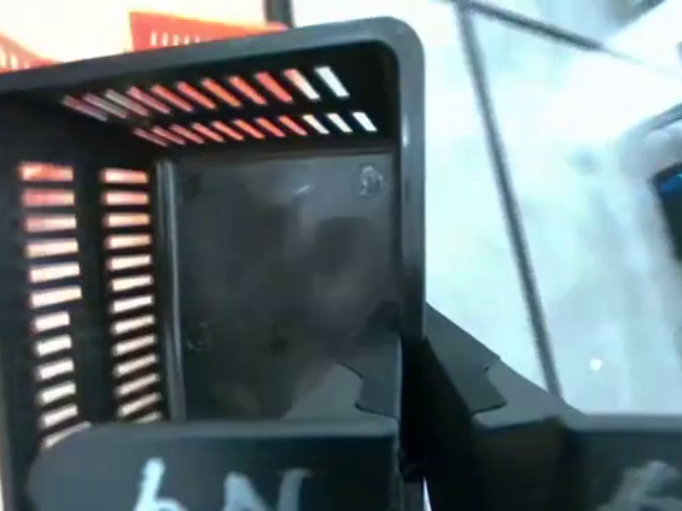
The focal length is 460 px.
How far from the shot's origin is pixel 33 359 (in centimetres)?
13.3

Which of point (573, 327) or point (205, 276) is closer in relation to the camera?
point (205, 276)

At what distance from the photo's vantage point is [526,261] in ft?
4.960

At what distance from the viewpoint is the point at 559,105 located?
1888mm

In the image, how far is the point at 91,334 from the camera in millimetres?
151

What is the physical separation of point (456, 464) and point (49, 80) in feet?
0.419

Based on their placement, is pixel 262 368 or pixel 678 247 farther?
pixel 678 247

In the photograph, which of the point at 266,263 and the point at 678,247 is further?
the point at 678,247

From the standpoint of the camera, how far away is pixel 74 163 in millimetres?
147

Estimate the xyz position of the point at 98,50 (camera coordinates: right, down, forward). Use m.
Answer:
(-0.179, -0.152, 0.346)

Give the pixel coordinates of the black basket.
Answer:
[401,304]

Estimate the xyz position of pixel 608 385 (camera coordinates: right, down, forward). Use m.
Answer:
(0.896, 0.434, 1.505)

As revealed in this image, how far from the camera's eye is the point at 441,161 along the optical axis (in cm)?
148.3

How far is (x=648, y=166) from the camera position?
2062mm

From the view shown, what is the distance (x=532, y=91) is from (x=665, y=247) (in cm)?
88.8

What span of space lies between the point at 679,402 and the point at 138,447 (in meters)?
2.119

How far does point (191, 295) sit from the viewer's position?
0.172 m

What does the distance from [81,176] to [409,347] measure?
122 millimetres
